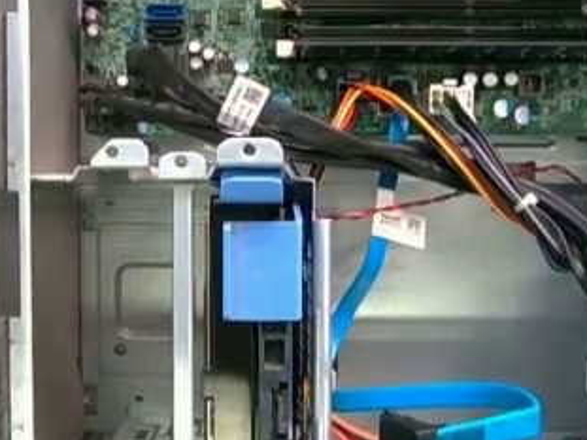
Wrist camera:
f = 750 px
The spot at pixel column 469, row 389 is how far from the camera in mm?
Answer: 243 mm
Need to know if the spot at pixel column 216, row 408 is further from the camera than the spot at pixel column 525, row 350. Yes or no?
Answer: No
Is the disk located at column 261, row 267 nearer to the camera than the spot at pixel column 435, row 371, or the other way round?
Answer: The disk located at column 261, row 267
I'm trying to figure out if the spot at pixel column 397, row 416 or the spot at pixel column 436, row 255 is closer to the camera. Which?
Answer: The spot at pixel column 397, row 416
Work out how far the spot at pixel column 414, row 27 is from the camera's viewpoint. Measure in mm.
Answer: 329 mm
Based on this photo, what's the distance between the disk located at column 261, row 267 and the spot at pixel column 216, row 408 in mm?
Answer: 41 mm
